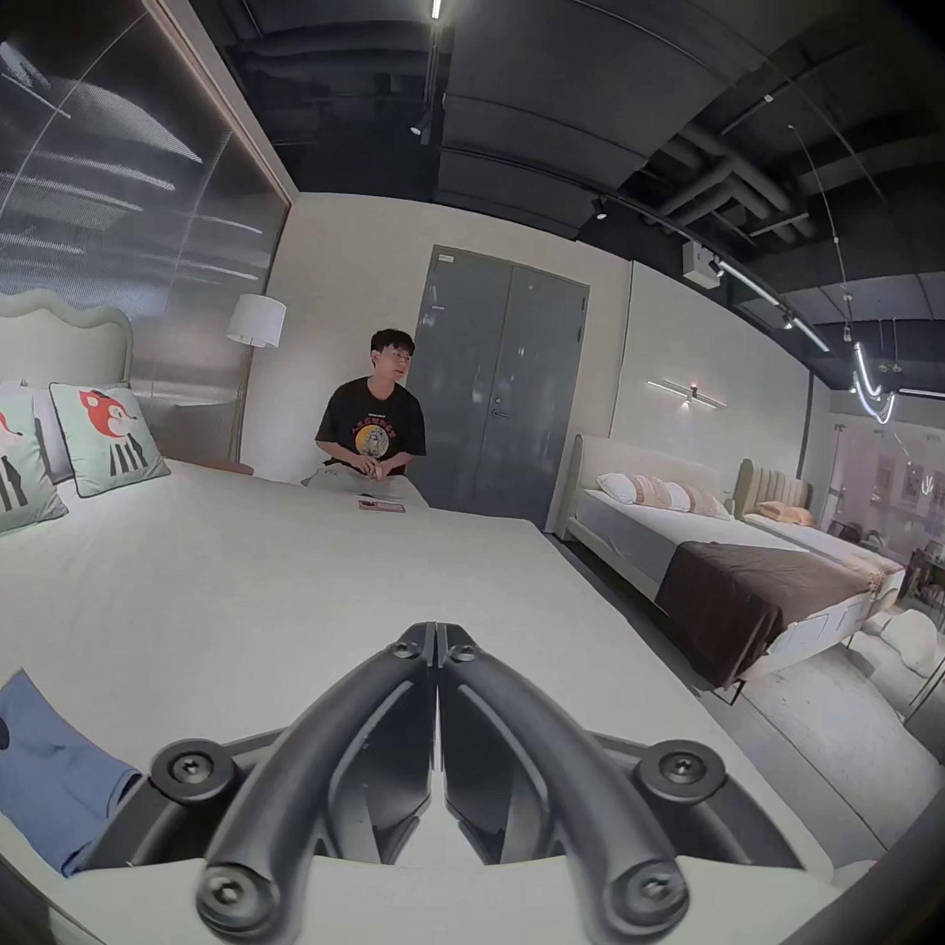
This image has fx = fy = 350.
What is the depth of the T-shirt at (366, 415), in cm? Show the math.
Actual span ≈ 49.0 cm
Opposite edges: (327, 403), (424, 433)
Span in the image = √((424 - 327)² + (433 - 403)²) = 102 px
Distance from the camera = focal length × actual span / span in the image = 350 × 49.0 / 102 = 168.1 cm
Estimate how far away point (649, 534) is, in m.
1.79
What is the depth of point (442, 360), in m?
2.77
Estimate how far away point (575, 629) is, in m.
0.63
